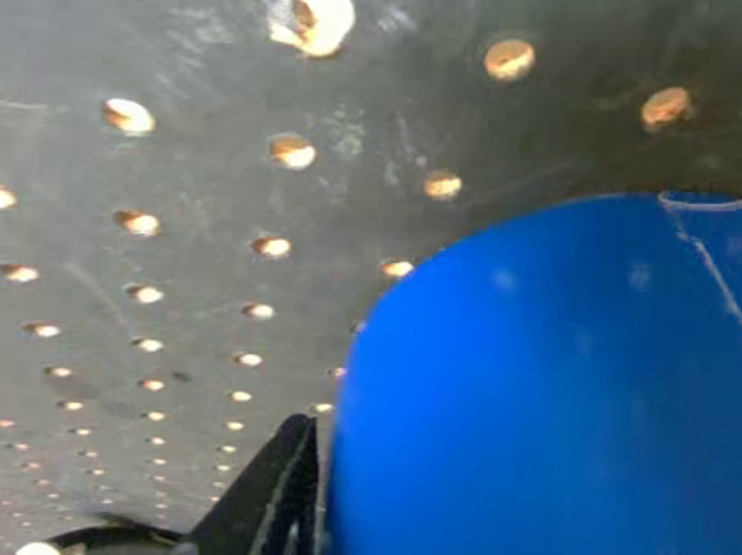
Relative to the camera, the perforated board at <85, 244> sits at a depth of 9 cm.
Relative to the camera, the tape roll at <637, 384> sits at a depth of 5 cm.
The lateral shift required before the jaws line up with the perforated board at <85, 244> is 5 cm to the left.
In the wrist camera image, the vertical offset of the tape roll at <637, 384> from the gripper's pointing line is 4 cm up.
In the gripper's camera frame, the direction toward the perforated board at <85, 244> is up.
